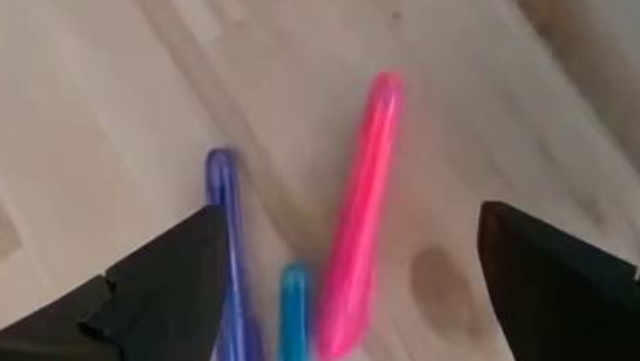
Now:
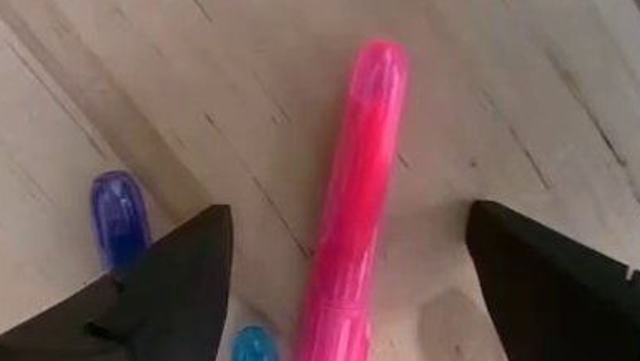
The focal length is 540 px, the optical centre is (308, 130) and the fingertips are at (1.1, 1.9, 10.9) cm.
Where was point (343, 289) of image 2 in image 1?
[355, 255]
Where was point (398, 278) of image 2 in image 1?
[395, 236]
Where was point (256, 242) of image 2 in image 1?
[305, 199]
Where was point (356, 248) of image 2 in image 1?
[367, 222]
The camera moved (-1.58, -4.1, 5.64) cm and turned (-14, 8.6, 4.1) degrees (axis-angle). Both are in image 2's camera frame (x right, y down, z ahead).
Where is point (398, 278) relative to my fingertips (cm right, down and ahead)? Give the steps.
In image 1: (395, 236)
Lens distortion: small
Corrected for the turn = (395, 236) rotated by (14, -8.6, -4.1) degrees = (315, 99)
Shift in y = 99 - 278 = -179 px
Pixels from centre = 99 - 130 = -31 px
Depth = (focal length * move down - pixels from centre * move ahead) / shift = (540 * (-4.1) - (-31) * 5.64) / (-179) = (-2214 - (-174.84)) / (-179) = -2039.16 / (-179) = 11.4 cm
Right of the camera = (x - centre x) * depth / focal length = (398 - 308) * 11.4 / 540 = 1.9 cm
Down from the camera = (y - centre y) * depth / focal length = (278 - 130) * 11.4 / 540 = 3.1 cm
Offset = (right, down, depth) - fingertips = (1.9, 3.1, 11.4) - (1.1, 1.9, 10.9) = (0.8, 1.2, 0.5) cm
Between the fingers? maybe
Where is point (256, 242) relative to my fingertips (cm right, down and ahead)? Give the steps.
In image 1: (305, 199)
Lens distortion: small
Corrected for the turn = (305, 199) rotated by (14, -8.6, -4.1) degrees = (223, 69)
Shift in y = 69 - 242 = -173 px
Pixels from centre = 69 - 130 = -61 px
Depth = (focal length * move down - pixels from centre * move ahead) / shift = (540 * (-4.1) - (-61) * 5.64) / (-173) = (-2214 - (-344.04)) / (-173) = -1869.96 / (-173) = 10.8 cm
Right of the camera = (x - centre x) * depth / focal length = (256 - 308) * 10.8 / 540 = -1.0 cm
Down from the camera = (y - centre y) * depth / focal length = (242 - 130) * 10.8 / 540 = 2.2 cm
Offset = (right, down, depth) - fingertips = (-1.0, 2.2, 10.8) - (1.1, 1.9, 10.9) = (-2.1, 0.3, -0.1) cm
Between the fingers? maybe
